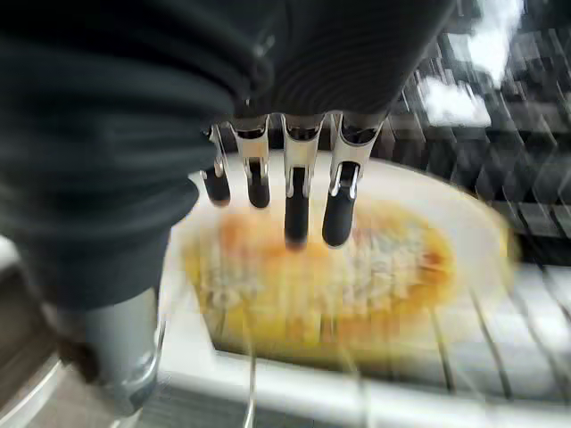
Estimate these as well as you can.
Operator: Give the depth of the surface at (460, 253) relative to the camera.
Robot: About 19.8 cm
Operator: How long would a straight line from the surface at (227, 369) to the surface at (434, 238) be?
Robot: About 20.2 cm
Operator: Say the depth of the surface at (403, 334).
Robot: About 21.5 cm
